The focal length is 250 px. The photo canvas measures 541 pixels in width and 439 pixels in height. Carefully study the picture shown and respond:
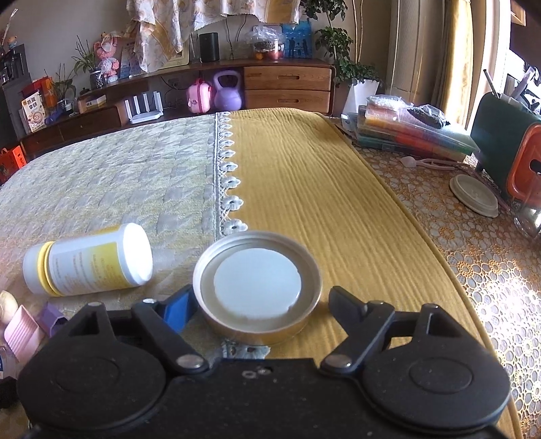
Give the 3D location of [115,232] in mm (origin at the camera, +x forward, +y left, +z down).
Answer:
(145, 98, 1)

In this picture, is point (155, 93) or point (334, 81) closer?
point (334, 81)

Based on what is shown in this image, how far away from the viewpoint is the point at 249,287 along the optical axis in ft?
0.43

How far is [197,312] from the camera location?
0.15m

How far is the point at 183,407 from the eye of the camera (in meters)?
0.04

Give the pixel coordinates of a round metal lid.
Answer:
(257, 287)

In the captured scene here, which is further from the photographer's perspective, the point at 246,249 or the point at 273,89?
the point at 273,89

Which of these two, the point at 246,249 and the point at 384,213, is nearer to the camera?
the point at 246,249

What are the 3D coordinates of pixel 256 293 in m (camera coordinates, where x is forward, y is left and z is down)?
(0.129, 0.005, 0.033)

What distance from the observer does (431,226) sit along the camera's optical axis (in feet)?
0.70

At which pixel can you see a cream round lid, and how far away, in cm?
(475, 194), 24.9 cm

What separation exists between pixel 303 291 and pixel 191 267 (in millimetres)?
92

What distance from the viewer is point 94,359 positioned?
0.05 meters

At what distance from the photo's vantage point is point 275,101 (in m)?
1.34

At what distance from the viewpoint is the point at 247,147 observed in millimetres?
325

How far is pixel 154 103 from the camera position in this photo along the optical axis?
4.778 feet

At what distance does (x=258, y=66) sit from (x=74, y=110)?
1.37 m

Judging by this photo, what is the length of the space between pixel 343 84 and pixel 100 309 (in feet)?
5.13

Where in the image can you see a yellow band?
(49, 269)

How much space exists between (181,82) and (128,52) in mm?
503
